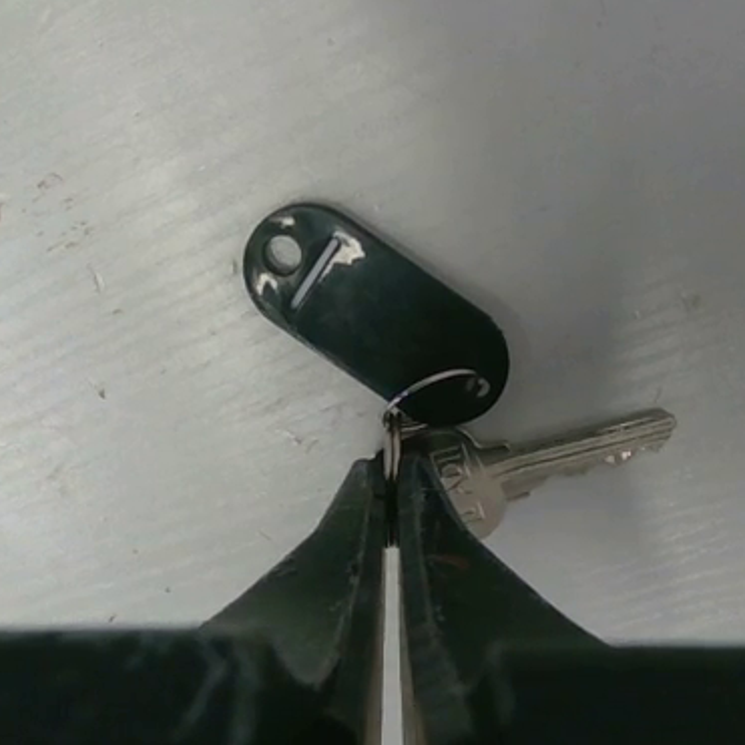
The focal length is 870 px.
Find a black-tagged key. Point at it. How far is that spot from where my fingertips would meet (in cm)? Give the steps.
Where the fingertips would meet: pixel (393, 479), depth ≈ 14.9 cm
Black-tagged key: pixel (338, 286), depth ≈ 14.1 cm
Forward = object depth − fingertip depth = 14.1 − 14.9 = -0.8 cm
Right of the fingertips ≈ -0.9 cm
Down from the fingertips ≈ -3.2 cm
Straight-line distance = √(forward² + right² + down²) = √((-0.8)² + (-0.9)² + (-3.2)²) = 3.4 cm
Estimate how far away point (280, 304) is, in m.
0.143
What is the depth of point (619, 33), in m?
0.125
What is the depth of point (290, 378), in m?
0.152
